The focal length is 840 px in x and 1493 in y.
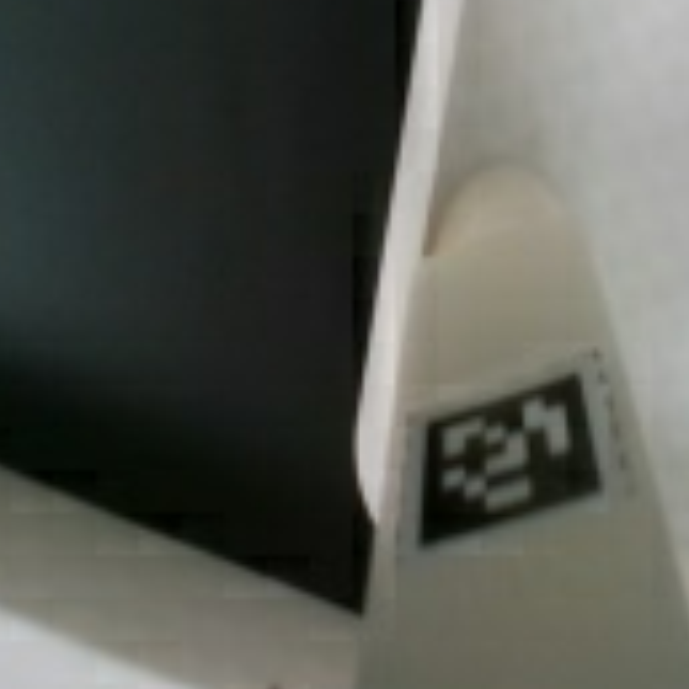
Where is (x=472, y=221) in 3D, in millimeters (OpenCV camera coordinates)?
(25, -14, 162)

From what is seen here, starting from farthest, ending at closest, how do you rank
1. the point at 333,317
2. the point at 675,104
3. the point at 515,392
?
the point at 333,317
the point at 675,104
the point at 515,392

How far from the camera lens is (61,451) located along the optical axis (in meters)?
0.201

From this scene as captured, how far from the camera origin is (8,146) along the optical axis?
189mm

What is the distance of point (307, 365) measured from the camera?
0.617ft

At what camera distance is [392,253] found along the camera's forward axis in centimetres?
15.0

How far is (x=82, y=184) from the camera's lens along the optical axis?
18.8 cm

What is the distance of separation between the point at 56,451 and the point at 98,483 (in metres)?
0.010

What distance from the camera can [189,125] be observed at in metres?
0.182

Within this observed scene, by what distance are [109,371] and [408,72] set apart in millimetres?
77

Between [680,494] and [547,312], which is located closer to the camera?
[547,312]

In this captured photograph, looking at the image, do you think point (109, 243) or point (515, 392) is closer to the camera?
point (515, 392)

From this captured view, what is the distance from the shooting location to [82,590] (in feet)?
0.612

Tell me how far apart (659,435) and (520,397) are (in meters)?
0.094

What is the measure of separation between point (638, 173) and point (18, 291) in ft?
0.440

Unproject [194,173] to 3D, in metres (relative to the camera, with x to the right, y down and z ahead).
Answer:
(-0.031, -0.020, 0.184)

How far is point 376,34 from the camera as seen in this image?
0.172 meters

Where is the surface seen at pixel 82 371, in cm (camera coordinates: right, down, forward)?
(-5.8, 0.3, 19.6)

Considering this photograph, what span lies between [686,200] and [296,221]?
82mm

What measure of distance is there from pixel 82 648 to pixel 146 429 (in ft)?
0.103

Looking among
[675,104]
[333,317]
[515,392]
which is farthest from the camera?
[333,317]

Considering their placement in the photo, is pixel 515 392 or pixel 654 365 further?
pixel 654 365

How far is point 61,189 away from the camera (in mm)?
189
